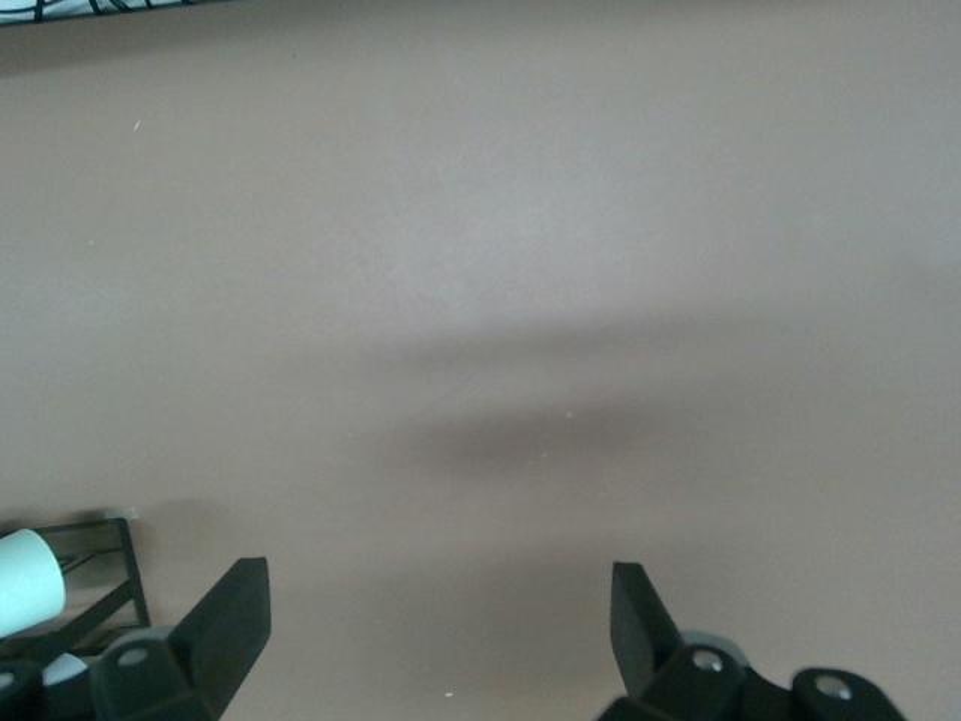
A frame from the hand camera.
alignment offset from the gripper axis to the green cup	left: 336 millimetres, then down: 137 millimetres
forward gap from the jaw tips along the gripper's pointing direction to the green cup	264 millimetres
